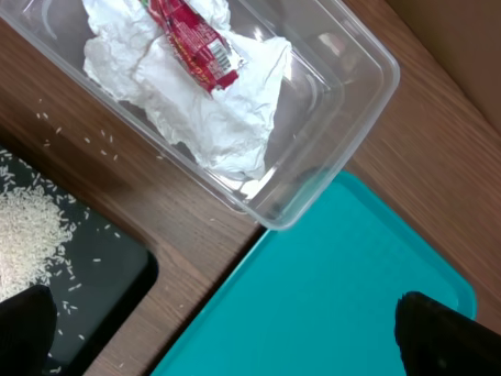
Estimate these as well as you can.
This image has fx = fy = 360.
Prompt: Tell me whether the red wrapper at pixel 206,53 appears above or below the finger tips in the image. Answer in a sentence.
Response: The red wrapper at pixel 206,53 appears above the finger tips in the image.

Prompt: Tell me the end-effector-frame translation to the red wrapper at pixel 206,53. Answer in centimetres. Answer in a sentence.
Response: Go 2.1cm to the left, 3.0cm up and 28.9cm forward.

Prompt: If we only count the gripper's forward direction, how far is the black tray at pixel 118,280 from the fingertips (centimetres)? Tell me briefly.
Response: Approx. 21.8cm.

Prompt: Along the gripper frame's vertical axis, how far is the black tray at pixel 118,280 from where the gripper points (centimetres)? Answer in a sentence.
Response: The gripper's vertical error to the black tray at pixel 118,280, expressed in its own frame, is 18.9cm down.

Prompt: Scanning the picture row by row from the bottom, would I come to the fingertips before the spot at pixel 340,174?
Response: Yes.

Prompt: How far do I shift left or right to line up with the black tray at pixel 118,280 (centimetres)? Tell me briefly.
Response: 11.5cm to the left.

